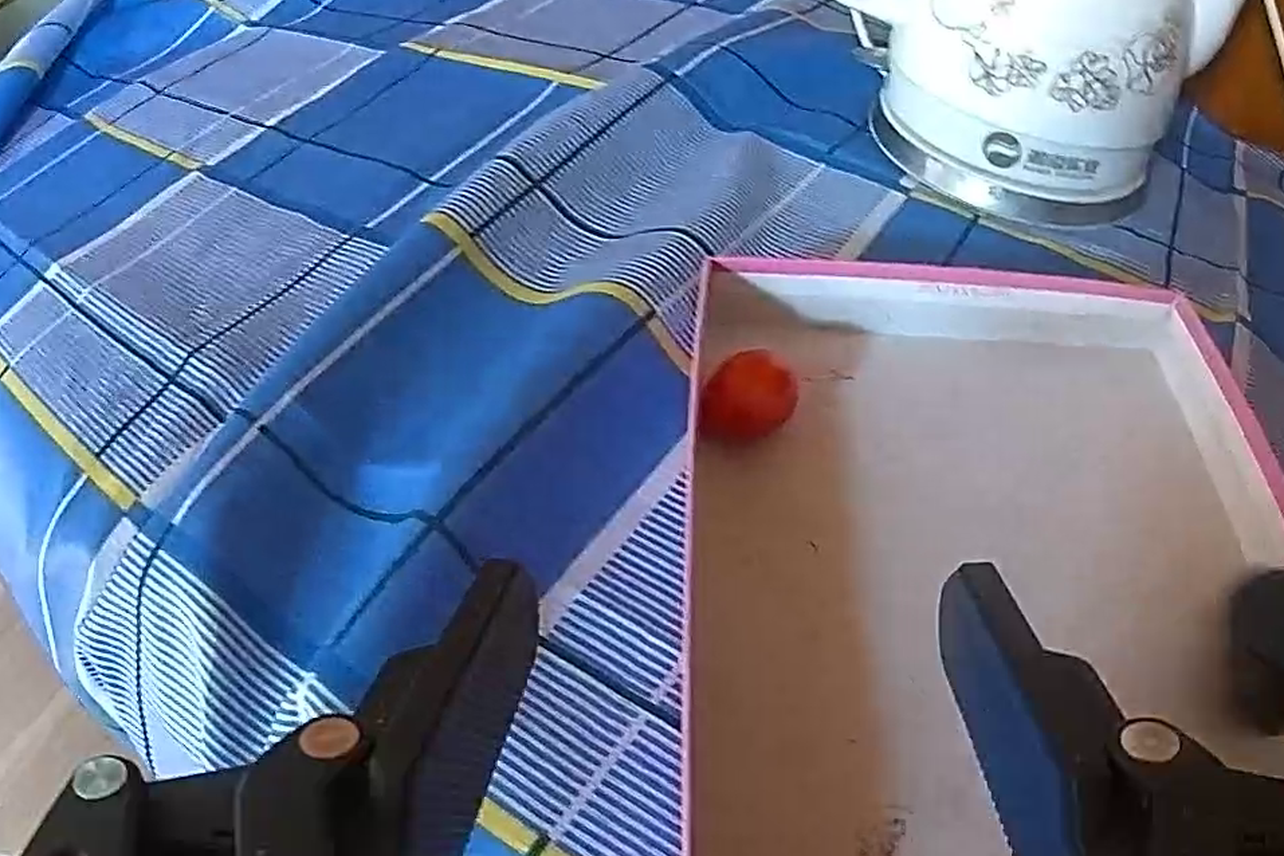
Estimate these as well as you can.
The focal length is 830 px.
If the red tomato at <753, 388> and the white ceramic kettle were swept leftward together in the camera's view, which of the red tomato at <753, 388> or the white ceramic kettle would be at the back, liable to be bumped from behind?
The white ceramic kettle.
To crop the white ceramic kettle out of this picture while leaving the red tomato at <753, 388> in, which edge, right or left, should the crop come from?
Right.
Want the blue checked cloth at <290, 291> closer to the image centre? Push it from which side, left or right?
Left.
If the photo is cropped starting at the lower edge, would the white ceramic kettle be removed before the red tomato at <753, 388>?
No.
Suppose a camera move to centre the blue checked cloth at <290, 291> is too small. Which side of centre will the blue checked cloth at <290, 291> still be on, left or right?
Left.
